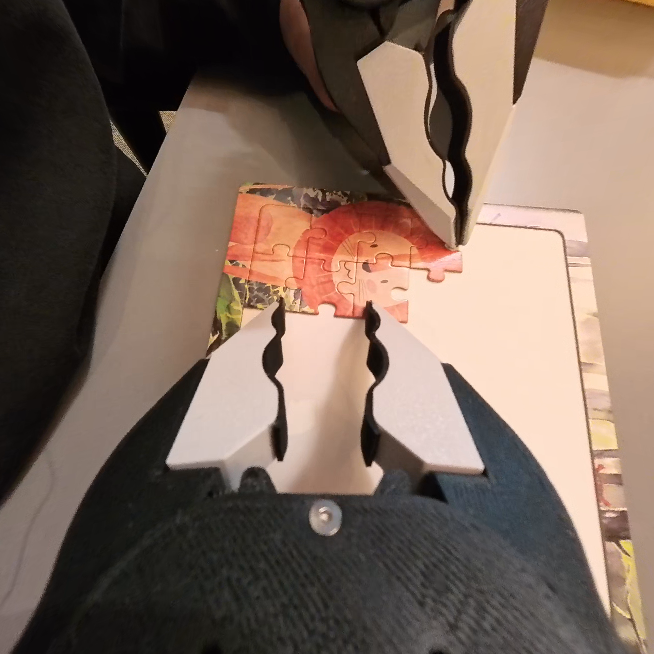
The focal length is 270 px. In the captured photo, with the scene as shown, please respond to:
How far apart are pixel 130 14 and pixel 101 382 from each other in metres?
0.24

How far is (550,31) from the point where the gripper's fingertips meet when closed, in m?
0.28

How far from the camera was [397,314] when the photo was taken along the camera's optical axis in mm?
156

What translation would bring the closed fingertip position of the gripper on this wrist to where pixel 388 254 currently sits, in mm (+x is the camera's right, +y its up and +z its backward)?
(37, 29, -13)

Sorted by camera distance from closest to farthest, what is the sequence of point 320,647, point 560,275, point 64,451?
1. point 320,647
2. point 64,451
3. point 560,275

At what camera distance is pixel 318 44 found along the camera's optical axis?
0.11 meters

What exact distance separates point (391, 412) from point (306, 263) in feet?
0.37

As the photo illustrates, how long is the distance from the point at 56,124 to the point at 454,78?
18.1 centimetres

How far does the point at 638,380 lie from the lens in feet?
0.48

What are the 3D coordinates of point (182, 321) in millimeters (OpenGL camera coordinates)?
(-82, 3, -156)

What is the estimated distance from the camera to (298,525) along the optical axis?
4.9cm

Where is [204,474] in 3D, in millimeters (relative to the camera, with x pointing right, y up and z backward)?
(-27, -32, -60)

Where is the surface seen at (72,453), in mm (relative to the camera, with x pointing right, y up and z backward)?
(-129, -64, -139)

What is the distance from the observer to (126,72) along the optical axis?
0.21 metres

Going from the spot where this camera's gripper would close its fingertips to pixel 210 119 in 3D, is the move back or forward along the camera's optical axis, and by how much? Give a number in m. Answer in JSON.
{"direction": "forward", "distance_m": 0.037}

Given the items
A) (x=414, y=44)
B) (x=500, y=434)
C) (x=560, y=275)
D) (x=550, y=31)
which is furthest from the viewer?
(x=550, y=31)

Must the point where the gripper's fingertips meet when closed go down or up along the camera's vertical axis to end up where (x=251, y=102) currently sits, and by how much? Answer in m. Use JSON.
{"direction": "up", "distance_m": 0.144}

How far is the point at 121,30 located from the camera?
0.19 meters

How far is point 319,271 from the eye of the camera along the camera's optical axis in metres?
0.16

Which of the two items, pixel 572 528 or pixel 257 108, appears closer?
pixel 572 528

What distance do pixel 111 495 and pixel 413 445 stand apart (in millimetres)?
66

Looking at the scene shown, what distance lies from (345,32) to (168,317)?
15.5 cm

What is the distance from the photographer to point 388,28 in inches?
4.22

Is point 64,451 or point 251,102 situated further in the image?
point 251,102

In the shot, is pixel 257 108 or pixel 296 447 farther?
pixel 257 108

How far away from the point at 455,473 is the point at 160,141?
43.8 cm

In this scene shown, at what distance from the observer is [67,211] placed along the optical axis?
13.5 cm
